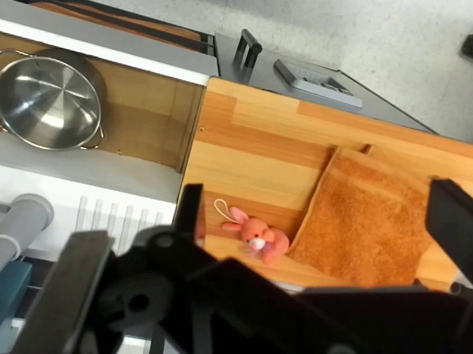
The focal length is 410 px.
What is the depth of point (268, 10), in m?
0.992
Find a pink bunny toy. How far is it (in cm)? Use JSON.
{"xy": [259, 236], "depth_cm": 50.3}
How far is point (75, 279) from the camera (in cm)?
9.3
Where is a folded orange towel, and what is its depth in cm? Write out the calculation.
Position in the image: (370, 218)
Opposite edges: (310, 198), (428, 248)
Apparent span = √((428 − 310)² + (248 − 198)²) = 128 px
Actual span ≈ 16.7 cm
Depth = focal length × actual span / apparent span = 410 × 16.7 / 128 = 53.5 cm
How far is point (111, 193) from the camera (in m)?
0.500
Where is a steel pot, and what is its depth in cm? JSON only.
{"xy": [48, 101], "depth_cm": 50.6}
